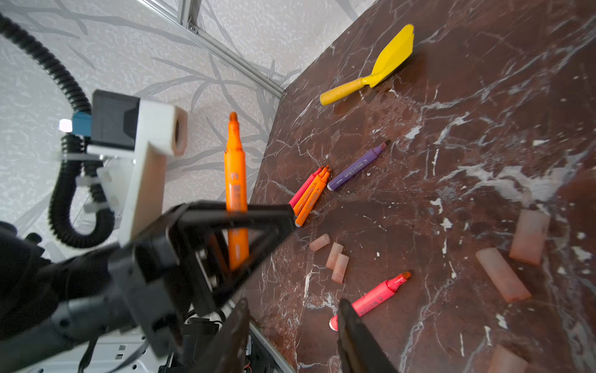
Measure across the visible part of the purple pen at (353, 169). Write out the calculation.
Real size ≈ 12.1 cm
Opposite edges: (328, 189), (390, 141)
Size in the image = √((390 − 328)² + (189 − 141)²) = 78 px
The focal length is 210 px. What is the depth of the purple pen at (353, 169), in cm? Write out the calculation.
Distance from the camera = focal length × real size ÷ size in the image = 210 × 12.1 ÷ 78 = 32.6 cm
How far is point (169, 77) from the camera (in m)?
0.69
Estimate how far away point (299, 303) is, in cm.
35.4
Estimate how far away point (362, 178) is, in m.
0.33
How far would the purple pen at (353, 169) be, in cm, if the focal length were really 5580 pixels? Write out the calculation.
Distance from the camera = focal length × real size ÷ size in the image = 5580 × 12.1 ÷ 78 = 865.6 cm
